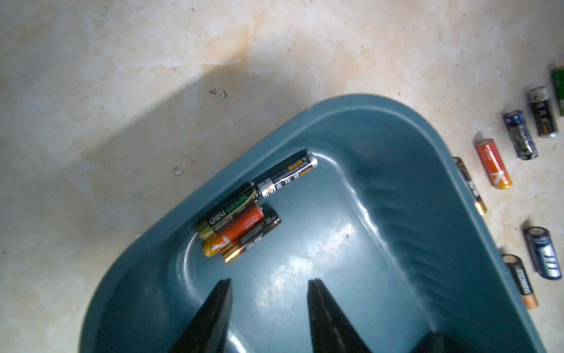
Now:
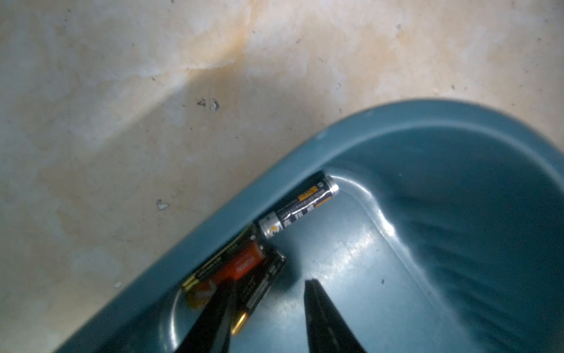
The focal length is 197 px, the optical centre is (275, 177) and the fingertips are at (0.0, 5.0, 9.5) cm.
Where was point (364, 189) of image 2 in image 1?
[336, 165]
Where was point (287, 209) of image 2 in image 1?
[279, 176]
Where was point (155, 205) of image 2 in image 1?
[172, 171]
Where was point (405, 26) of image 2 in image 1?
[366, 47]
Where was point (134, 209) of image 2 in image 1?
[154, 174]
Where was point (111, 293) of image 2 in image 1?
[130, 242]
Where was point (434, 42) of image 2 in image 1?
[386, 60]
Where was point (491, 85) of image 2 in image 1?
[425, 94]
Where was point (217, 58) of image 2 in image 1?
[227, 57]
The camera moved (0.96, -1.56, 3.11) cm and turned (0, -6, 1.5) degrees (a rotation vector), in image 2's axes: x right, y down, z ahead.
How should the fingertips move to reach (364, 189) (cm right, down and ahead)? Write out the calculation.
In image 1: (336, 165)
Lens distortion: small
Corrected for the turn = (336, 165) rotated by (0, 6, -1.5) degrees = (359, 163)
Shift in y = 163 − 189 = -26 px
Pixels from centre = 163 − 177 = -14 px
Depth = (focal length × move down − pixels from centre × move ahead) / shift = (197 × (-1.56) − (-14) × 3.11) / (-26) = (-307.32 − (-43.54)) / (-26) = -263.78 / (-26) = 10.1 cm
Right of the camera = (x − centre x) × depth / focal length = (364 − 275) × 10.1 / 197 = 4.6 cm
Down from the camera = (y − centre y) × depth / focal length = (189 − 177) × 10.1 / 197 = 0.6 cm
From the fingertips = (right, down, depth) − fingertips = (4.6, 0.6, 10.1) − (0.0, 5.0, 9.5) = (4.6, -4.4, 0.6) cm
If I closed now, would that point be between the fingertips? no
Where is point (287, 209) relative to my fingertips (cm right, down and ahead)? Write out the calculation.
In image 1: (279, 176)
Lens distortion: small
Corrected for the turn = (279, 176) rotated by (0, 6, -1.5) degrees = (300, 176)
Shift in y = 176 − 209 = -33 px
Pixels from centre = 176 − 177 = -1 px
Depth = (focal length × move down − pixels from centre × move ahead) / shift = (197 × (-1.56) − (-1) × 3.11) / (-33) = (-307.32 − (-3.11)) / (-33) = -304.21 / (-33) = 9.2 cm
Right of the camera = (x − centre x) × depth / focal length = (287 − 275) × 9.2 / 197 = 0.6 cm
Down from the camera = (y − centre y) × depth / focal length = (209 − 177) × 9.2 / 197 = 1.5 cm
From the fingertips = (right, down, depth) − fingertips = (0.6, 1.5, 9.2) − (0.0, 5.0, 9.5) = (0.6, -3.5, -0.3) cm
If I closed now, would that point be between the fingertips? no
